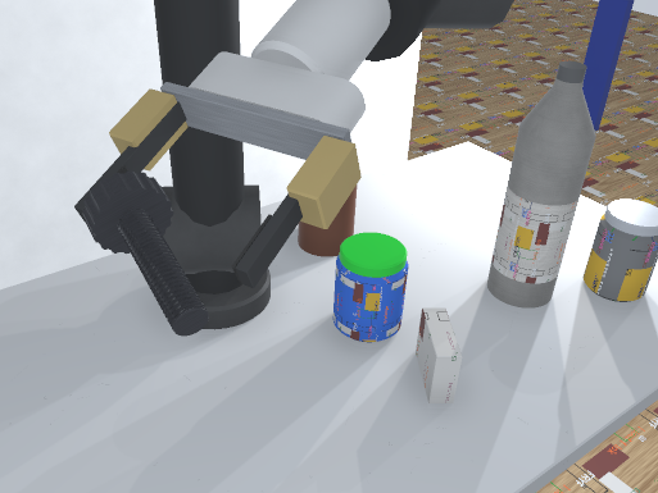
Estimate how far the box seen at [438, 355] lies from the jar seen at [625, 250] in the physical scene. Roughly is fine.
331 mm
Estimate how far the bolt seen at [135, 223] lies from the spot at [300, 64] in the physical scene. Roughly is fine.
114 mm
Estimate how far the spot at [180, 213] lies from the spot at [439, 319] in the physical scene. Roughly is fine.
318 mm
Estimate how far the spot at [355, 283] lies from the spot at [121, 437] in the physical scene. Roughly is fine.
300 mm
